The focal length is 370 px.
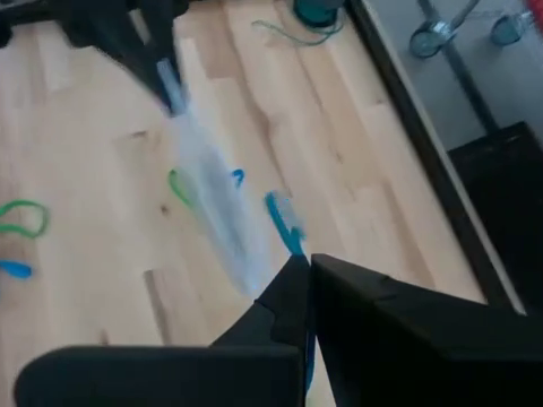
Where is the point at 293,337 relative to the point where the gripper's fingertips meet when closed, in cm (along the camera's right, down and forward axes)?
(-0.7, 0.3, -4.8)

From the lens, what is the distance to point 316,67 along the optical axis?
49.0 centimetres

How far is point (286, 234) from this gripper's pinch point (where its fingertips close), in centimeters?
30.3

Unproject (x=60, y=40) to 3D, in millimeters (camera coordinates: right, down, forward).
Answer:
(-252, -195, 436)

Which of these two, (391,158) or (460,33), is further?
(460,33)

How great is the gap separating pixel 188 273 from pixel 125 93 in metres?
0.225

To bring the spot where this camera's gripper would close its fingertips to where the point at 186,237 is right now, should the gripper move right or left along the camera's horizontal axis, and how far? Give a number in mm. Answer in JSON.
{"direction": "left", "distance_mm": 102}

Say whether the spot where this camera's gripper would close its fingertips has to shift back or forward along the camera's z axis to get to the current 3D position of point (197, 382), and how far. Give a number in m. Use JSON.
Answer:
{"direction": "back", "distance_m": 0.073}

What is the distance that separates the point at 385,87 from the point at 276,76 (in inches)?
5.92

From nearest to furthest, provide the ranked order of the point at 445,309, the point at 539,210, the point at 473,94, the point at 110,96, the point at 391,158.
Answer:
the point at 445,309 < the point at 110,96 < the point at 391,158 < the point at 539,210 < the point at 473,94

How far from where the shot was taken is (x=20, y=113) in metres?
0.401

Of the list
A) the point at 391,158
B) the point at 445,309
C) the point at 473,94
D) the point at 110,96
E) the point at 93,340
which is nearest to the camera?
the point at 445,309

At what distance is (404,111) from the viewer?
1.569 feet

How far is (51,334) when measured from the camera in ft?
1.122

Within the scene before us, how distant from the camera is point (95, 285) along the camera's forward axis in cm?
36.2

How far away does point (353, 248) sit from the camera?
421mm

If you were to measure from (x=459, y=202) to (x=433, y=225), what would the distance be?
4.1cm

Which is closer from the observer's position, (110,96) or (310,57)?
(110,96)

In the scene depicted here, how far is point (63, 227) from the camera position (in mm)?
372

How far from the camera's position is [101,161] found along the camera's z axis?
40.0 centimetres

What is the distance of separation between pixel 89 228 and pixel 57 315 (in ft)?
0.289

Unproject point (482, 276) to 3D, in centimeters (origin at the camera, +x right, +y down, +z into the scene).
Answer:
(25.0, 8.6, 43.0)

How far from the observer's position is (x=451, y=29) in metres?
1.330

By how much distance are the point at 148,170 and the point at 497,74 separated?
162.1 cm

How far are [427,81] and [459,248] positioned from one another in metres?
1.184

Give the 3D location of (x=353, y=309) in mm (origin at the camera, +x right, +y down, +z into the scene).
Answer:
(16, 21, 71)

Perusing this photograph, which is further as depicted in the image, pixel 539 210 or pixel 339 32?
pixel 539 210
